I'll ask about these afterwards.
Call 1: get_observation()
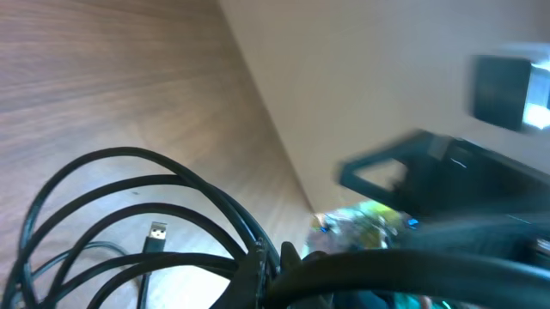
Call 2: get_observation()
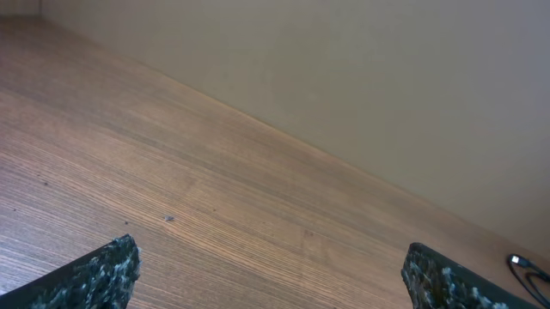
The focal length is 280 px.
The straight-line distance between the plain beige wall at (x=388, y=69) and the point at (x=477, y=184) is 0.352 meters.
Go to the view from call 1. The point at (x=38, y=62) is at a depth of 0.302 meters.
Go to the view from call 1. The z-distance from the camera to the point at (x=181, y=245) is 0.406 meters.
